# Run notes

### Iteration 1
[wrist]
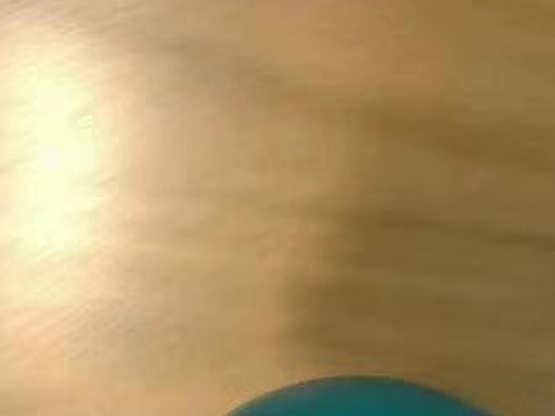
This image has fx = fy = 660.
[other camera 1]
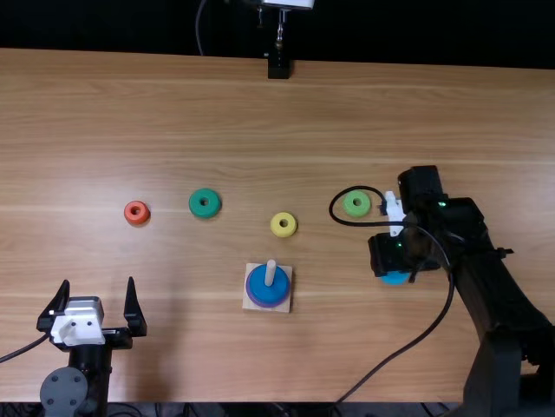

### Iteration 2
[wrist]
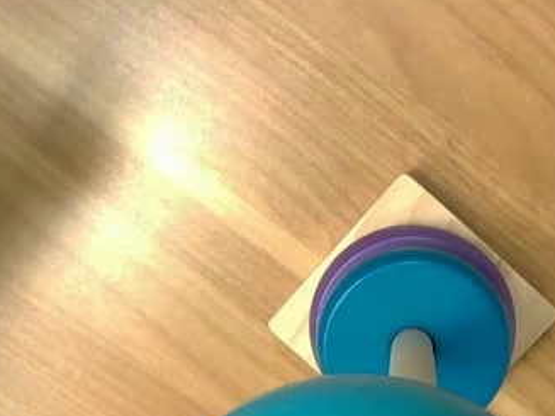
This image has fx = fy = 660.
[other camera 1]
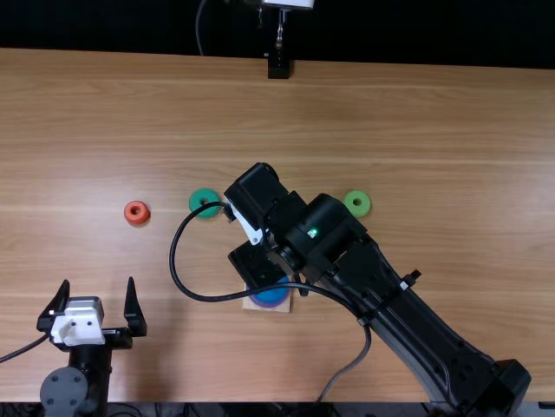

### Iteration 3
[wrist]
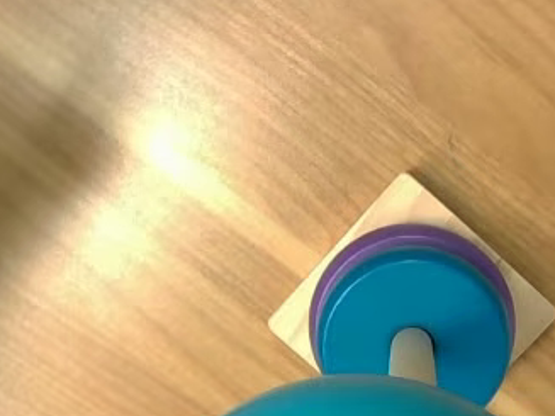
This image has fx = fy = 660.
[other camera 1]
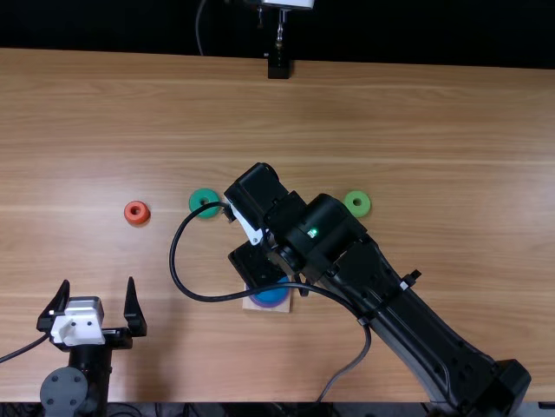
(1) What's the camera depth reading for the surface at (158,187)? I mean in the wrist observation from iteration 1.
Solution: about 0.118 meters
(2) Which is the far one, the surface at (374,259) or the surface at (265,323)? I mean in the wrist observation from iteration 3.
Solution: the surface at (265,323)
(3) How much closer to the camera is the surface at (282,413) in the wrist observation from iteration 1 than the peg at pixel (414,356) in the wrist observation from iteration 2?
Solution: 0.116 meters
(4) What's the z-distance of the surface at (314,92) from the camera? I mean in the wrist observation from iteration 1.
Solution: about 0.110 meters
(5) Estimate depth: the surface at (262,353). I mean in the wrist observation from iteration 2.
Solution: about 0.289 meters
